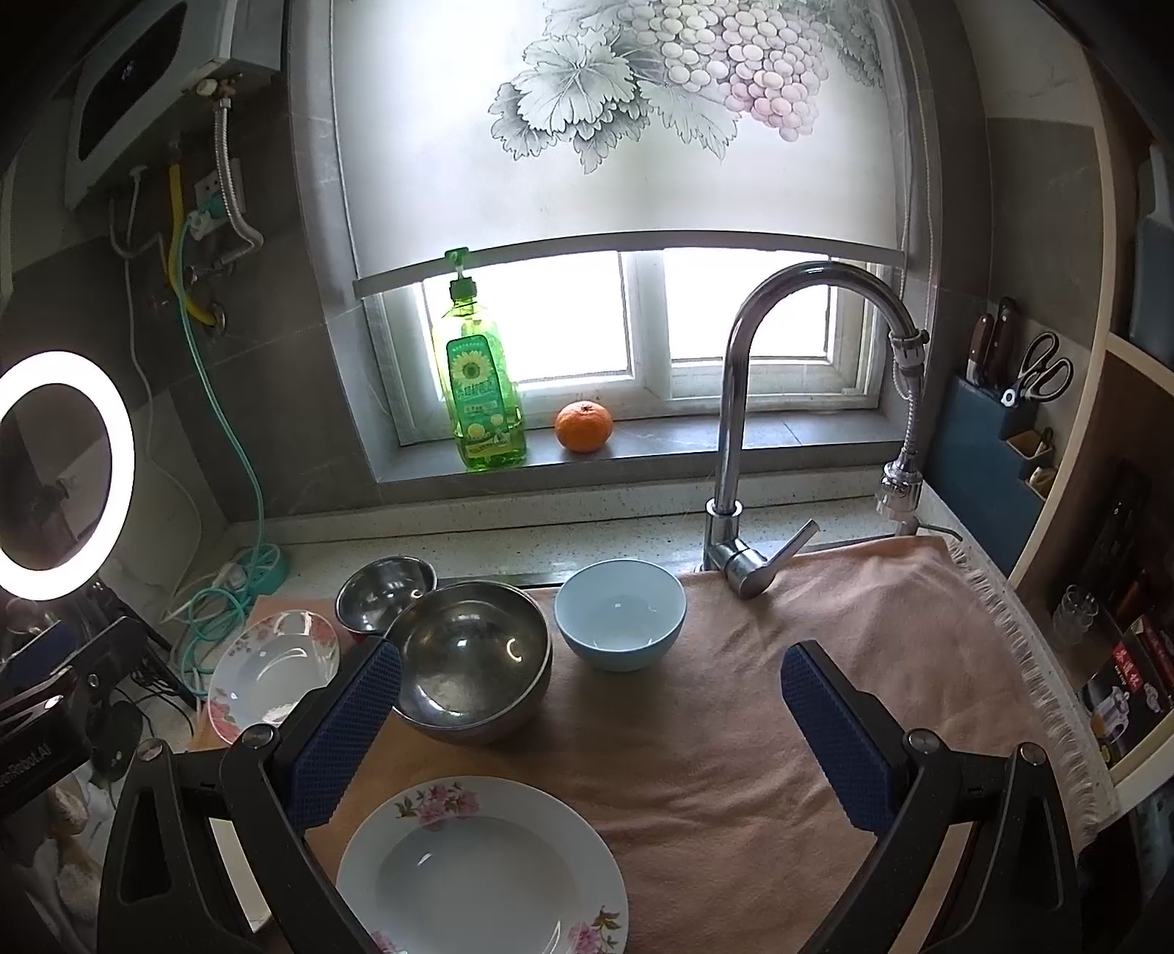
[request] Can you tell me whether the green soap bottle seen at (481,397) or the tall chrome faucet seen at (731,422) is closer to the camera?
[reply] tall chrome faucet
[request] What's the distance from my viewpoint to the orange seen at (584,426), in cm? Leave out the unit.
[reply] 57.0
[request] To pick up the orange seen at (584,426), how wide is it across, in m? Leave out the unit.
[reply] 0.076
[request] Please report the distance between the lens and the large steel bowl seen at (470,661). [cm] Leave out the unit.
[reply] 36.2
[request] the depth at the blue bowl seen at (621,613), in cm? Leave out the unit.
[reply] 39.9
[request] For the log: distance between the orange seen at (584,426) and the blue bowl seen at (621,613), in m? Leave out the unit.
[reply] 0.265
